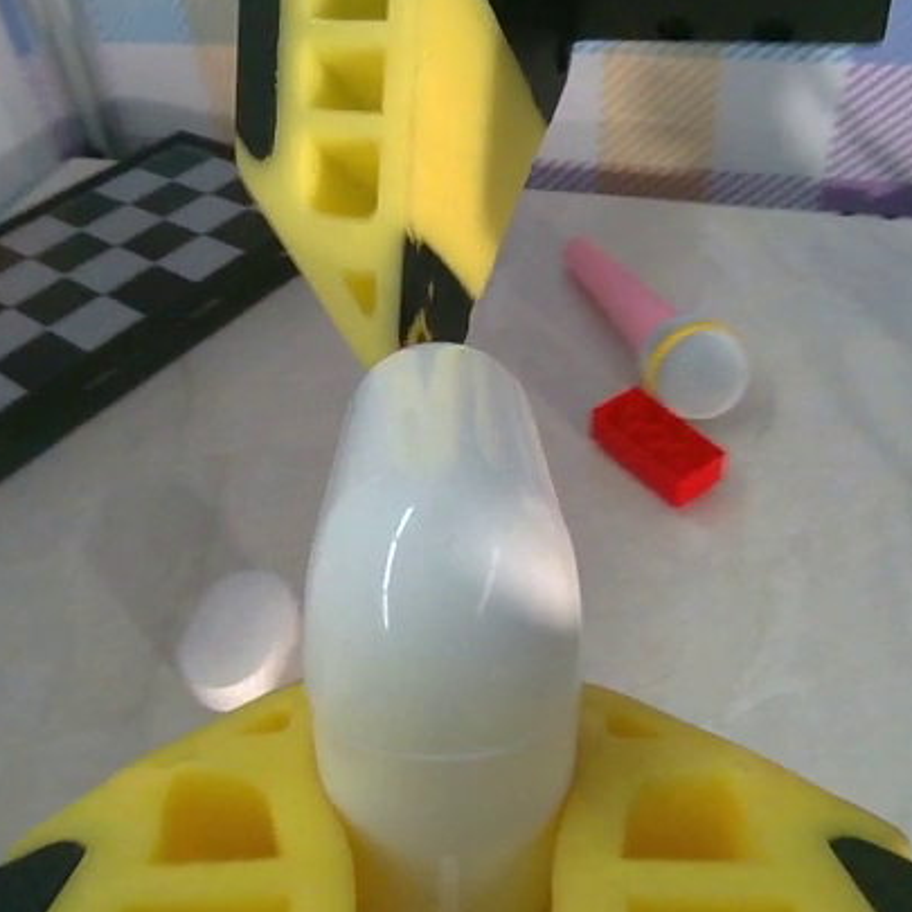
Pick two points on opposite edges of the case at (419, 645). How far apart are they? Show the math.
Real size ≈ 1.9 cm
Edge pixels: (305, 645), (579, 645)
Size in pixels = 579 - 305 = 274 px
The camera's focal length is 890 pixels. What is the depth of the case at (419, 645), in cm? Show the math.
Distance from the camera = focal length · real size / size in pixels = 890 · 1.9 / 274 = 6.2 cm
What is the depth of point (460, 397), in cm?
7.5
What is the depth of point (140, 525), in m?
0.446
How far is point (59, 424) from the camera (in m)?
0.490
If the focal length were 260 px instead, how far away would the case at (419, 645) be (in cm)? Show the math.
Distance from the camera = focal length · real size / size in pixels = 260 · 1.9 / 274 = 1.8 cm
